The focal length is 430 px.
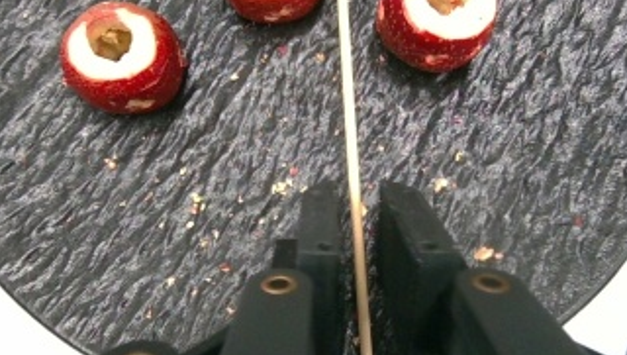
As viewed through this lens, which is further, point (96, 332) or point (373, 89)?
point (373, 89)

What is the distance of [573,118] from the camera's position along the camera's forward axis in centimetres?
11.6

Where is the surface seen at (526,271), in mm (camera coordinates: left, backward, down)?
(-53, -105, 24)

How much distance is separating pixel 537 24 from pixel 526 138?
3.6cm

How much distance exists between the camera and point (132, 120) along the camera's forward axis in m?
0.119

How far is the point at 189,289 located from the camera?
10.6 centimetres

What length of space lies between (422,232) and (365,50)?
0.227 ft

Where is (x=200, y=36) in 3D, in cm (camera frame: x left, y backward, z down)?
(3.3, -12.7, -4.1)

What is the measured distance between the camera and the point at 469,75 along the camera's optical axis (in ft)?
0.407

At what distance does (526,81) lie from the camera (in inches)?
4.80

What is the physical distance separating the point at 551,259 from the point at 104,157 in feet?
0.393

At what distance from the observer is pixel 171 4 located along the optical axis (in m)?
0.128

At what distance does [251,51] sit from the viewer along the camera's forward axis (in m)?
0.126

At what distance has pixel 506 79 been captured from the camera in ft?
0.402

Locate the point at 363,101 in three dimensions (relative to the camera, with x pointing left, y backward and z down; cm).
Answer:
(-1.4, -12.4, -2.2)

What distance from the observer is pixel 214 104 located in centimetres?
12.3

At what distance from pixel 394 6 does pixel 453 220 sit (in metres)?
0.058

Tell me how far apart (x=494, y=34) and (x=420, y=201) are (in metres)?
0.066

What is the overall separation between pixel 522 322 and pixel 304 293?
3.1 cm

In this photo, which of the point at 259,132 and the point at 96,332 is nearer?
the point at 96,332
